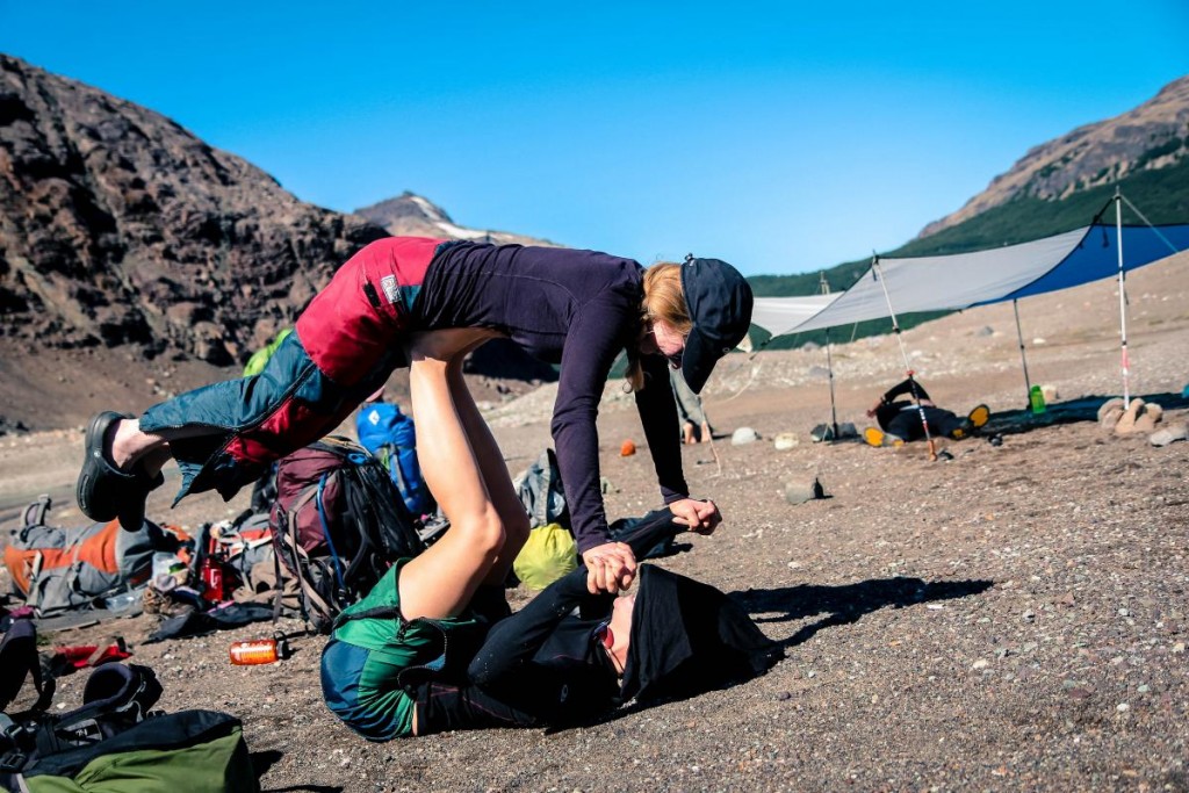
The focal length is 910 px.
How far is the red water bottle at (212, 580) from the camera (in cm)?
611.7
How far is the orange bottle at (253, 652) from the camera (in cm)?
498.8
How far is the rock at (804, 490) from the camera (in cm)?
760.2
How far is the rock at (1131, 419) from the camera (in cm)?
848.0
